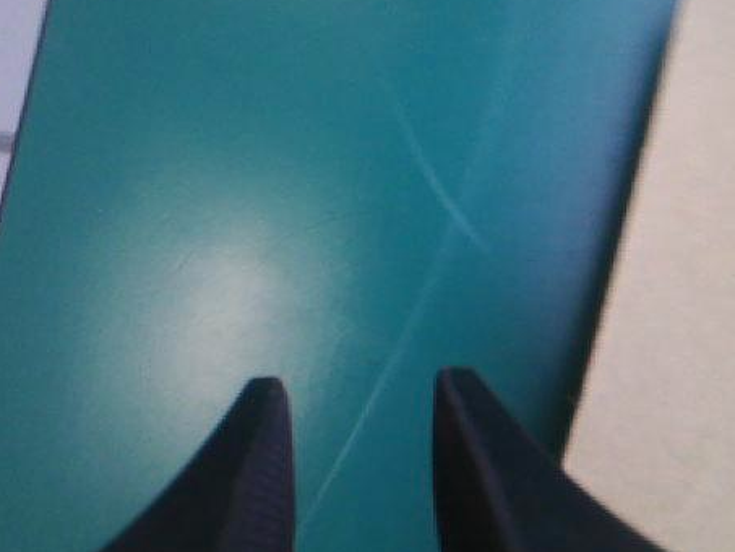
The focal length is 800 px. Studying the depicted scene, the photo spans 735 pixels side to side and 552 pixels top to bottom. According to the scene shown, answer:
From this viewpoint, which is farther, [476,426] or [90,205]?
[90,205]

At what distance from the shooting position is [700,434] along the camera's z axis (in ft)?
0.89

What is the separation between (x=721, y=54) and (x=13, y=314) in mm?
281

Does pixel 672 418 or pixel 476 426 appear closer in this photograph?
pixel 476 426

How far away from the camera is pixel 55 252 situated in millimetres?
325

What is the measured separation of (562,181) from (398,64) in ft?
0.24

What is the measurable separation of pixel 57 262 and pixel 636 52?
23.5 centimetres

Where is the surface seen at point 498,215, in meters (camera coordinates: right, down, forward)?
(0.047, -0.022, 0.288)

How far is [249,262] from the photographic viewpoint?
308 mm

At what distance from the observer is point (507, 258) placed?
11.31 inches

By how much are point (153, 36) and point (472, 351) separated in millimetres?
177

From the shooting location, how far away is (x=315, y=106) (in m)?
0.30

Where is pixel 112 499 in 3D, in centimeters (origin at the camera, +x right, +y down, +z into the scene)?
(-9.9, 8.6, 31.9)

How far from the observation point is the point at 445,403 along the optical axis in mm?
106

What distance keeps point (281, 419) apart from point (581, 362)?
19.6 cm

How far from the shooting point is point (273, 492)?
0.10 meters

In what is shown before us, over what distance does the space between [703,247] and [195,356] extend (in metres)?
0.19

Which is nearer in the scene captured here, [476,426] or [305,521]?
[476,426]

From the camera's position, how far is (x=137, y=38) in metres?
0.32

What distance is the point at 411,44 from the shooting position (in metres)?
0.29

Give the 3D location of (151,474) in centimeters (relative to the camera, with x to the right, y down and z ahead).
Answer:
(-8.3, 7.6, 31.5)
